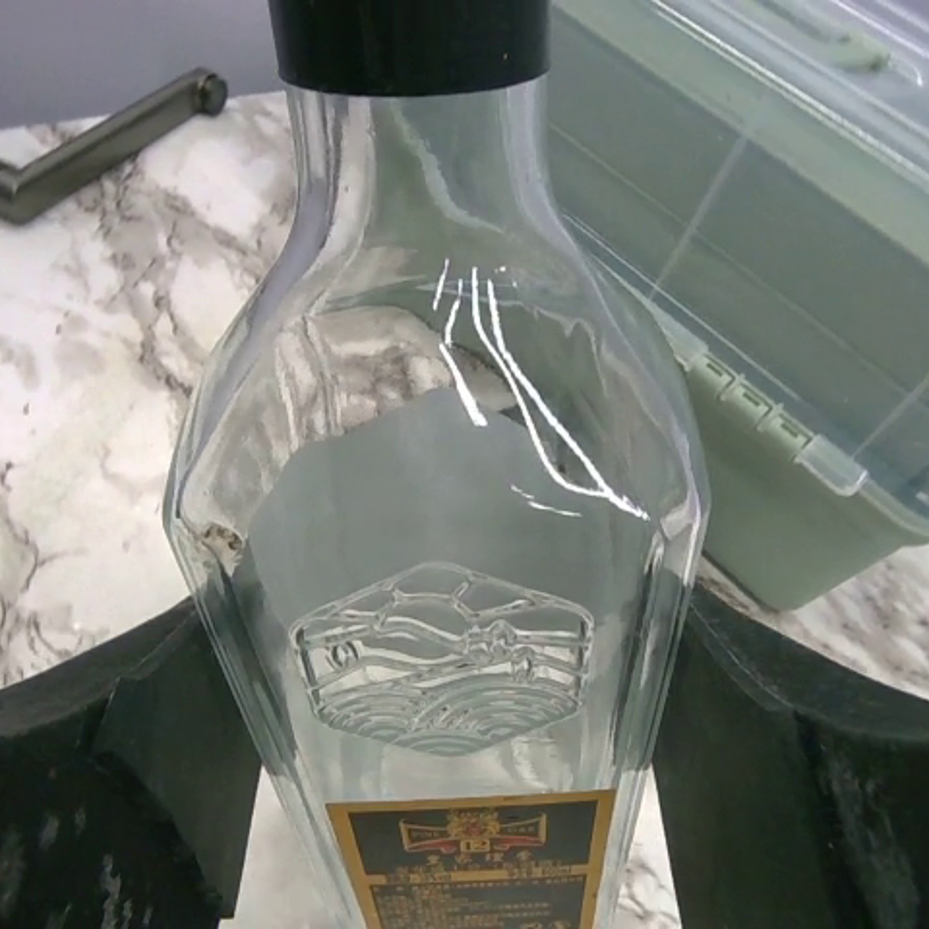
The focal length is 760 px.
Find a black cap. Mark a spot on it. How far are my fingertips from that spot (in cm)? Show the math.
Where the fingertips would meet: pixel (464, 569), depth ≈ 14.9 cm
Black cap: pixel (339, 47), depth ≈ 7.8 cm
Forward = object depth − fingertip depth = 7.8 − 14.9 = -7.1 cm
Right of the fingertips ≈ -1.0 cm
Down from the fingertips ≈ -6.3 cm
Distance = √(forward² + right² + down²) = √((-7.1)² + (-1.0)² + (-6.3)²) = 9.5 cm
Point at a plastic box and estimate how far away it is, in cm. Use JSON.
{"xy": [850, 211], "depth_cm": 27.4}
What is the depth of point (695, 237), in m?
0.316
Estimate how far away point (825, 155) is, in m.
0.273
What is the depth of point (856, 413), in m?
0.300
